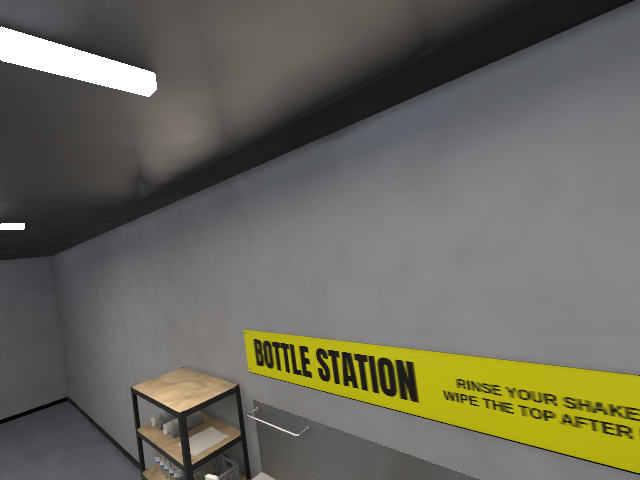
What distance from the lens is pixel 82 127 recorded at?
1.242 meters

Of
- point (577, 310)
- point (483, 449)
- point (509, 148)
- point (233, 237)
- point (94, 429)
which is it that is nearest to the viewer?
point (577, 310)

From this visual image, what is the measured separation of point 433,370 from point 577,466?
1.714 feet

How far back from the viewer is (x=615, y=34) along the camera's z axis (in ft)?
3.125

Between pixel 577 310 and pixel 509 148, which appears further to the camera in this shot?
pixel 509 148

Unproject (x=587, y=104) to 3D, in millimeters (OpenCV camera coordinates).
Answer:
(828, -419, 1005)

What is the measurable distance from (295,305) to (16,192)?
71.80 inches

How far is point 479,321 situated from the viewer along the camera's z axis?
1.259 meters

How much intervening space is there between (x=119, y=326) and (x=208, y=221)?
2.673 meters

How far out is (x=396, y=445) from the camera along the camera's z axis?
1.547m

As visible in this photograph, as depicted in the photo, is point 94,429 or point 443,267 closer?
point 443,267

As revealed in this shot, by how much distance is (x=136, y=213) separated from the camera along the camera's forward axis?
319.7 cm

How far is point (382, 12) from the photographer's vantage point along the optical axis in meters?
0.834

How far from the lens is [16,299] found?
6299mm

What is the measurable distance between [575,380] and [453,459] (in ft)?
2.024

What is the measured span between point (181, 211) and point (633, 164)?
2834mm

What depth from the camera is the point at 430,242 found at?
1367 mm

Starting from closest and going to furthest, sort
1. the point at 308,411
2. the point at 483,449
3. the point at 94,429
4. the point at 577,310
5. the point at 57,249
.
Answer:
the point at 577,310 < the point at 483,449 < the point at 308,411 < the point at 94,429 < the point at 57,249

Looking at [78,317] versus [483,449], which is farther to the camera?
[78,317]

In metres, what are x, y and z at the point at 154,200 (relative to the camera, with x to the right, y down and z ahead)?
(-1.383, -0.330, 2.713)

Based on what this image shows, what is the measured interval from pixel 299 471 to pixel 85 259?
4771mm

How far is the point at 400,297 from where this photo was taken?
147.8cm

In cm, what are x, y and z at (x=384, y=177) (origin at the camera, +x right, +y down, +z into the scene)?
(29.6, -28.7, 149.0)
